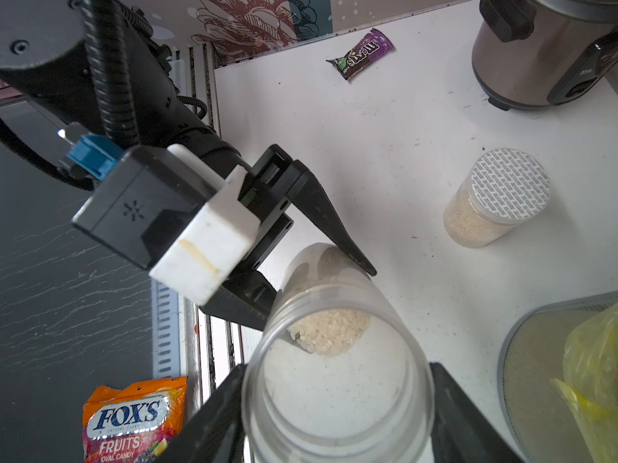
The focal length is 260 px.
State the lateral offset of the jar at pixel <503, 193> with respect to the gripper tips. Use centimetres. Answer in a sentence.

The horizontal offset in the image from the tool tip to the jar at pixel <503, 193> is 18.2cm to the right.

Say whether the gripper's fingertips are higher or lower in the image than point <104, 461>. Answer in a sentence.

The gripper's fingertips are higher in the image.

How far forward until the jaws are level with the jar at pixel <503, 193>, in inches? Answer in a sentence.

Counting only the direction the gripper points, the jar at pixel <503, 193> is ahead of the jaw tips by 8.4in.

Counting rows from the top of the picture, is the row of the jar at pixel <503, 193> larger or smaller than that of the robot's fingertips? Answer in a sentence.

The row number is smaller for the jar at pixel <503, 193>.

